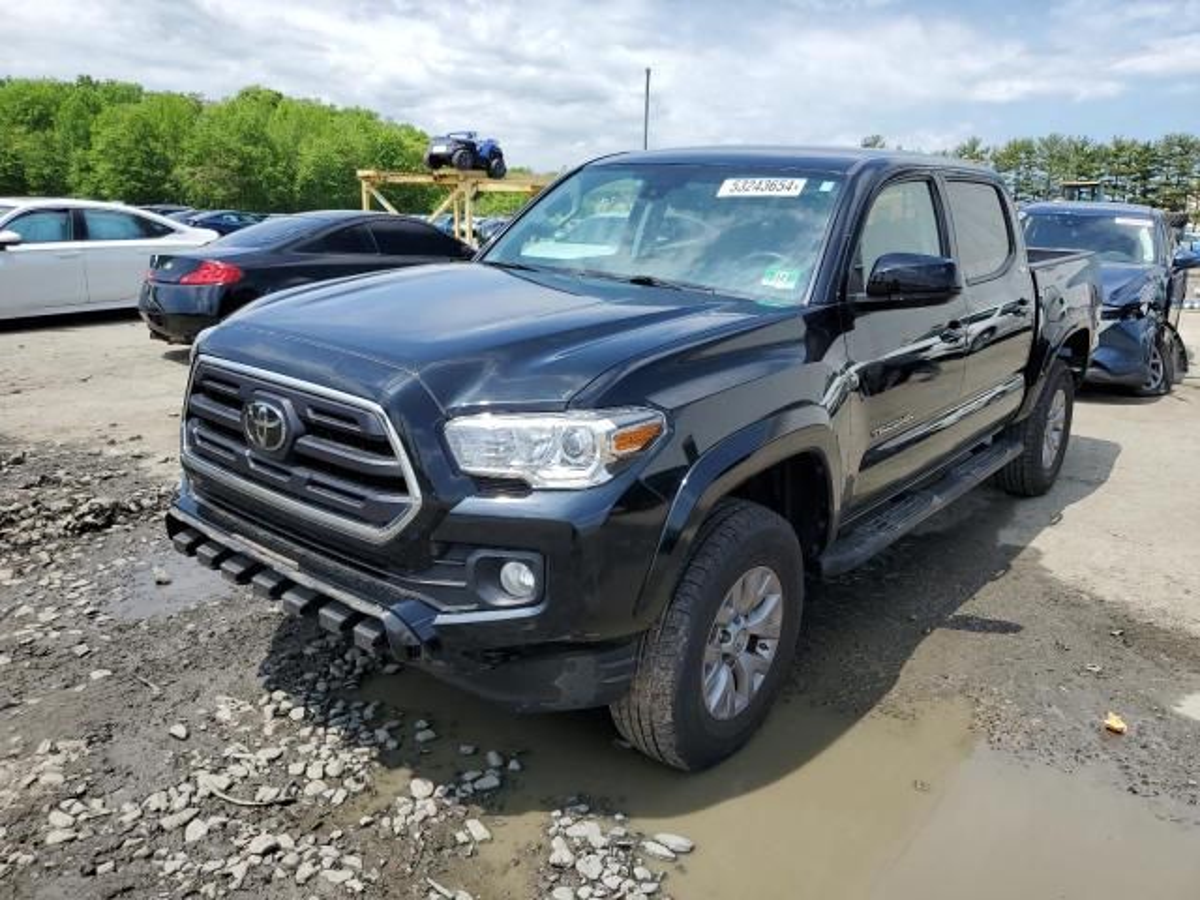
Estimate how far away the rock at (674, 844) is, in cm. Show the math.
Edges: (654, 835), (693, 849)
Physical span: about 11.9 cm
Span in pixels = sqrt((693 - 654)^2 + (849 - 835)^2) = 41 px
Focal length: about 970 px
Depth = focal length * physical span / span in pixels = 970 * 11.9 / 41 = 281.5 cm
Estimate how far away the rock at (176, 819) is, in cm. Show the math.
Edges: (159, 825), (200, 810)
Physical span: about 12.2 cm
Span in pixels = sqrt((200 - 159)^2 + (825 - 810)^2) = 44 px
Depth = focal length * physical span / span in pixels = 970 * 12.2 / 44 = 269.0 cm
